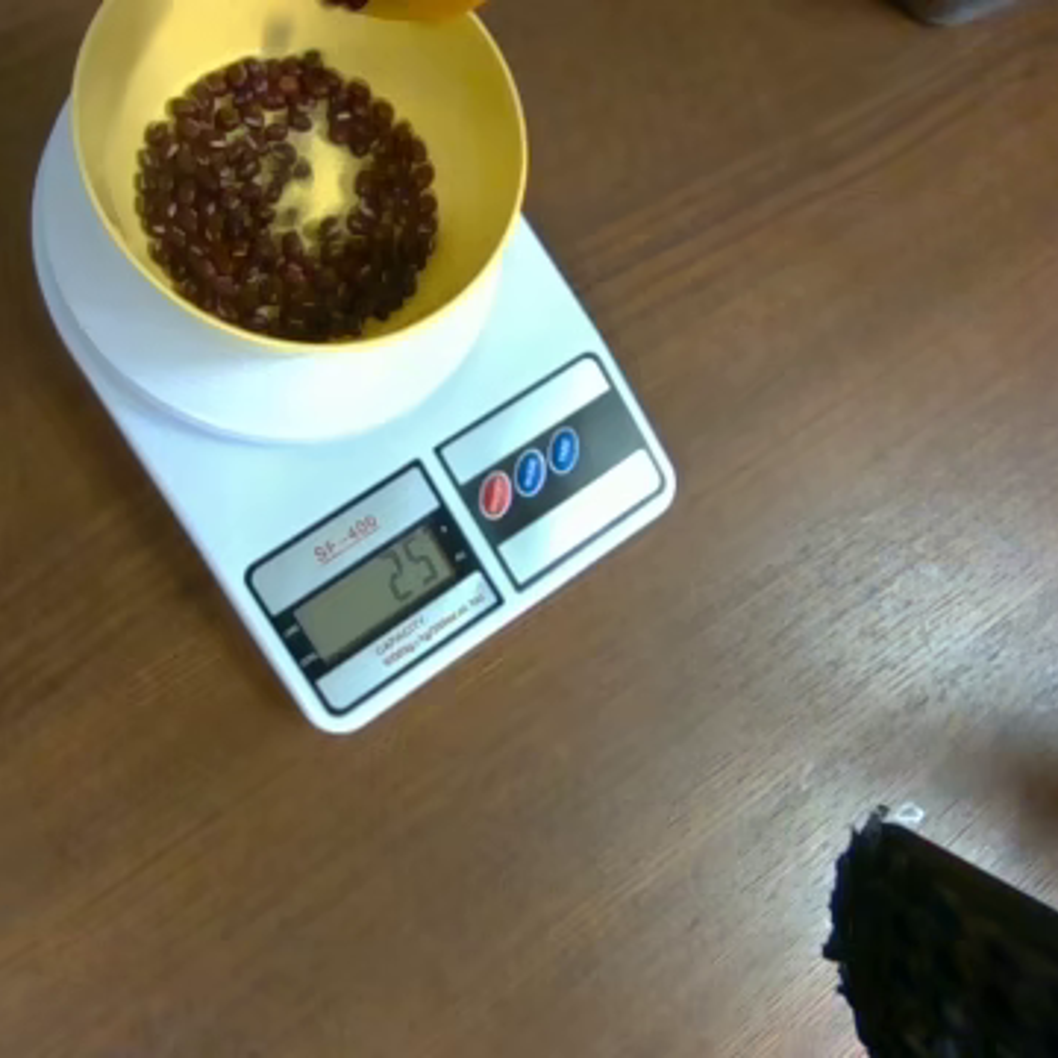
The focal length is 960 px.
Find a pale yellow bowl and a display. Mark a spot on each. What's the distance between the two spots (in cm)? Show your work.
Pale yellow bowl: pixel (430, 63), depth ≈ 28.2 cm
Display: pixel (404, 571), depth ≈ 31.0 cm
Offset in the image plane ≈ 15.2 cm
Depth offset = 31.0 − 28.2 = 2.8 cm
Distance = √(offset in the image plane² + depth offset²) = √(15.2² + 2.8²) = 15.5 cm
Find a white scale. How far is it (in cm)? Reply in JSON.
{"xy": [404, 483], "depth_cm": 30.9}
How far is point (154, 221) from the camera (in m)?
0.278
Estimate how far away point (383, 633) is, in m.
0.307
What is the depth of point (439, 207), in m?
0.298
